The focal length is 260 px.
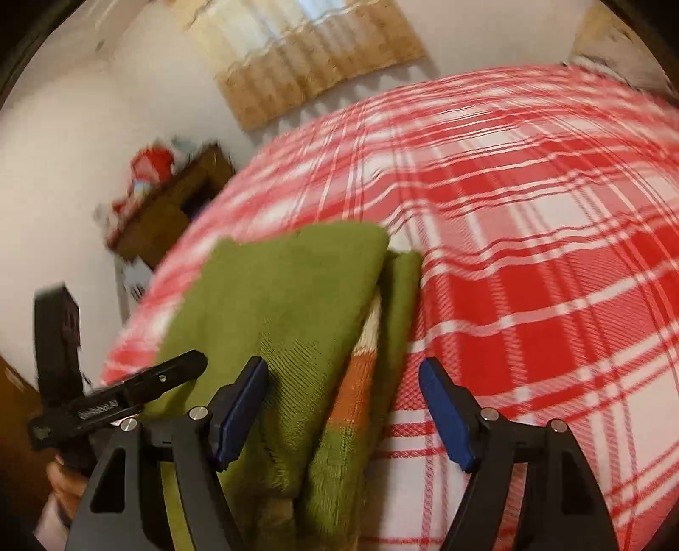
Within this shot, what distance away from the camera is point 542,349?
10.0 centimetres

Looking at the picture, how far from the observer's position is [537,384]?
0.09 metres

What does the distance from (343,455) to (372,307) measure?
7.5cm

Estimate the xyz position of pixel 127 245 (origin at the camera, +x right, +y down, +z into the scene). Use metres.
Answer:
(-1.467, -0.321, 1.318)

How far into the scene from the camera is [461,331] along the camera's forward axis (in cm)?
12.6

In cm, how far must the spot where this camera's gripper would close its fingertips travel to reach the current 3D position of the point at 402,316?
4.0

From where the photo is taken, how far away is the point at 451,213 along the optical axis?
19.1 cm

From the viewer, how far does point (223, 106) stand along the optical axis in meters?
1.60

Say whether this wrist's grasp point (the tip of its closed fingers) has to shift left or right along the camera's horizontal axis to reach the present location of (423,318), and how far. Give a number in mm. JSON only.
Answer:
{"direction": "right", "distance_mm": 45}

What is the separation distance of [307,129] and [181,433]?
1028 mm

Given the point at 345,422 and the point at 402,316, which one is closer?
the point at 345,422

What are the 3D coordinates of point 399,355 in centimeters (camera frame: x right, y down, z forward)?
(3.0, 3.3, 13.0)

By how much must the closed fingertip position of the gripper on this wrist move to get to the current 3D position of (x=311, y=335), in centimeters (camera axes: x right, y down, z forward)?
(-1.7, -1.5, 0.0)

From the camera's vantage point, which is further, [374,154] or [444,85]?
[444,85]

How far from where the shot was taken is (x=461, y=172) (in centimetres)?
22.3

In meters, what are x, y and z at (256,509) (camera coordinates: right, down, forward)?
(-0.040, 0.101, 0.085)

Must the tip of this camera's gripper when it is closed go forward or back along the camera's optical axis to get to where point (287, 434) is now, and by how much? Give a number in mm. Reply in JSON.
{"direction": "back", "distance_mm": 29}

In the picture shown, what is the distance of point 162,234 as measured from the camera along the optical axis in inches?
52.75

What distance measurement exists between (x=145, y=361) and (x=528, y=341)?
1.281 feet

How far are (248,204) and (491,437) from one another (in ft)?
1.64

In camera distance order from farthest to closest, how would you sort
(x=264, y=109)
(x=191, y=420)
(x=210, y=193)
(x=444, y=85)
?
1. (x=210, y=193)
2. (x=264, y=109)
3. (x=444, y=85)
4. (x=191, y=420)

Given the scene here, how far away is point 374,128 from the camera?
45.1 centimetres

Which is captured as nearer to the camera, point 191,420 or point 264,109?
point 191,420

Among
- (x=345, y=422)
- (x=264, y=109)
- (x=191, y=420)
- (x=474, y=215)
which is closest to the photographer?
(x=191, y=420)

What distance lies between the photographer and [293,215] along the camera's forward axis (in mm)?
322

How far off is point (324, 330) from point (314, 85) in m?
1.97

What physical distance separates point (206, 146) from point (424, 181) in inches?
88.13
